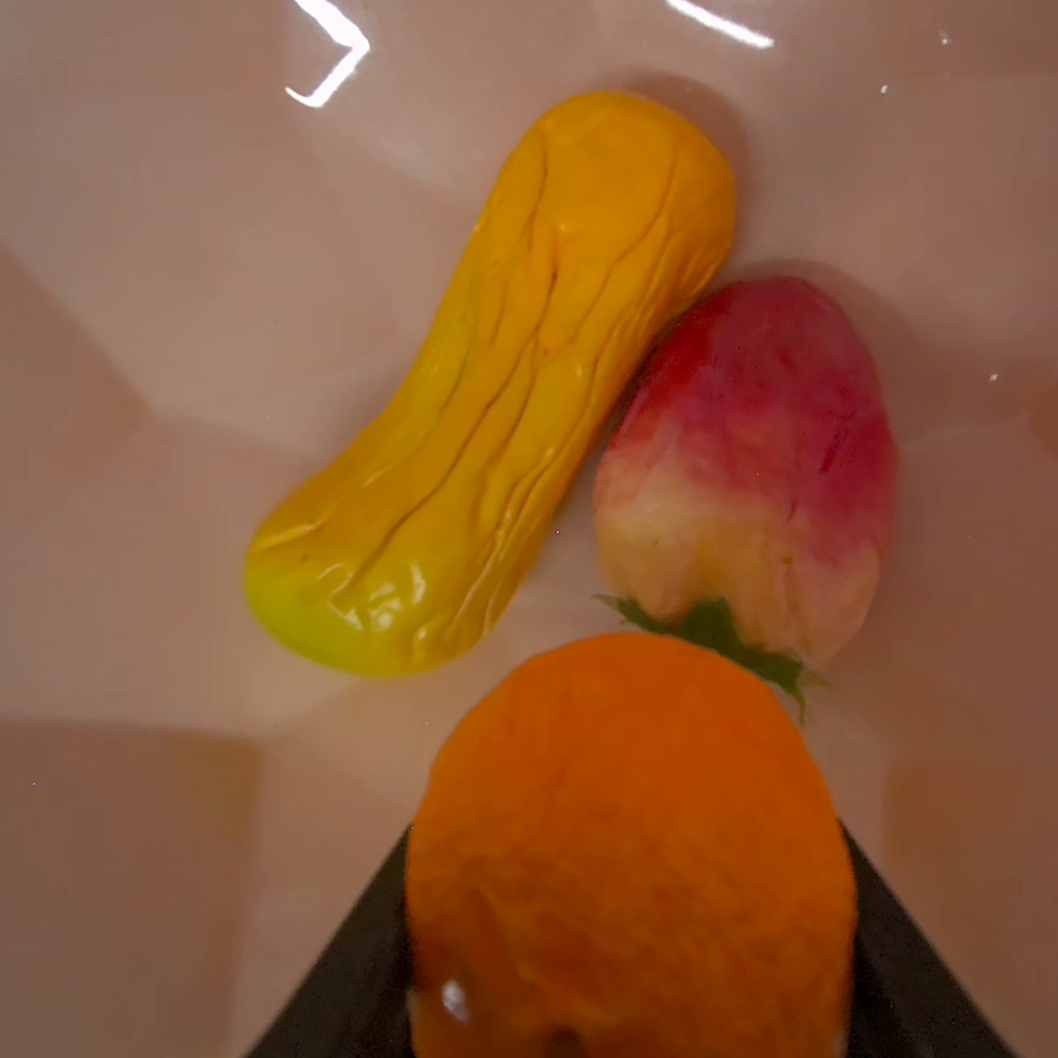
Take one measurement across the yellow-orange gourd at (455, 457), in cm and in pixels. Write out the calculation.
Real span ≈ 10.8 cm
Opposite edges: (320, 660), (683, 119)
Span in the image = sqrt((683 - 320)^2 + (660 - 119)^2) = 651 px
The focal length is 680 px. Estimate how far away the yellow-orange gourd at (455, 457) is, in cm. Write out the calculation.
Distance from the camera = focal length * real span / span in the image = 680 * 10.8 / 651 = 11.3 cm
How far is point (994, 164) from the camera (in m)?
0.13
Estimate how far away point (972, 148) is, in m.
0.14
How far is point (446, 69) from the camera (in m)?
0.15
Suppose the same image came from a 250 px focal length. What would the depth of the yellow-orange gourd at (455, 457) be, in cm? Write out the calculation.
Distance from the camera = focal length * real span / span in the image = 250 * 10.8 / 651 = 4.1 cm
